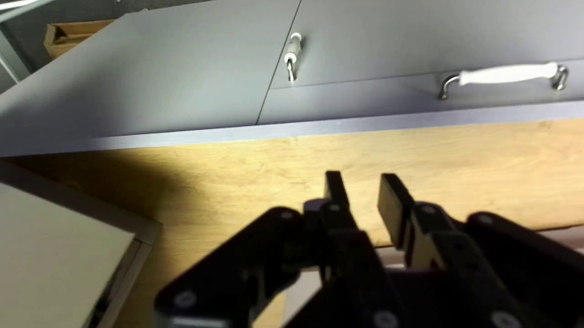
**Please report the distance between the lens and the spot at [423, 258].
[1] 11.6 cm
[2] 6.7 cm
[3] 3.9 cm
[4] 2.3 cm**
1

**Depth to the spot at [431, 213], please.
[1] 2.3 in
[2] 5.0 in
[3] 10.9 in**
2

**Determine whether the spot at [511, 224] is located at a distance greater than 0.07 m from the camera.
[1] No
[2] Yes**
2

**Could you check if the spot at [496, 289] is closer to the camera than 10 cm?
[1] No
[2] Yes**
2

